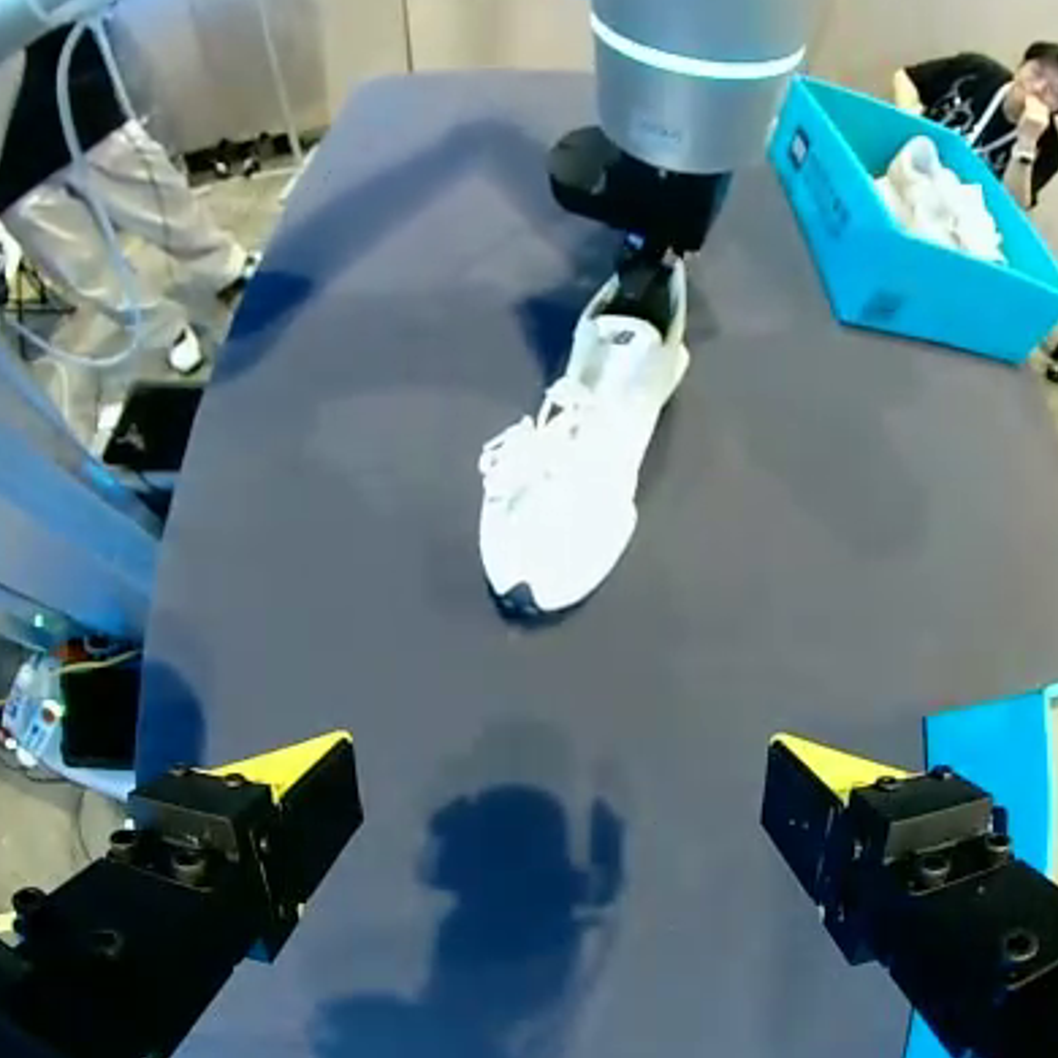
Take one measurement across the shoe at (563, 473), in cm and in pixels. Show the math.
Real size ≈ 22.7 cm
Edges: (517, 615), (616, 313)
Size in the image = √((616 - 517)² + (615 - 313)²) = 318 px
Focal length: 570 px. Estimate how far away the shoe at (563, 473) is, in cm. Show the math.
Depth = focal length × real size / size in the image = 570 × 22.7 / 318 = 40.7 cm
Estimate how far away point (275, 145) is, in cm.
172.8
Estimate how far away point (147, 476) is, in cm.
89.4
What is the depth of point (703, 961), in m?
0.321
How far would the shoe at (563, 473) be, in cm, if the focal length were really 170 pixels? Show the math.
Depth = focal length × real size / size in the image = 170 × 22.7 / 318 = 12.1 cm
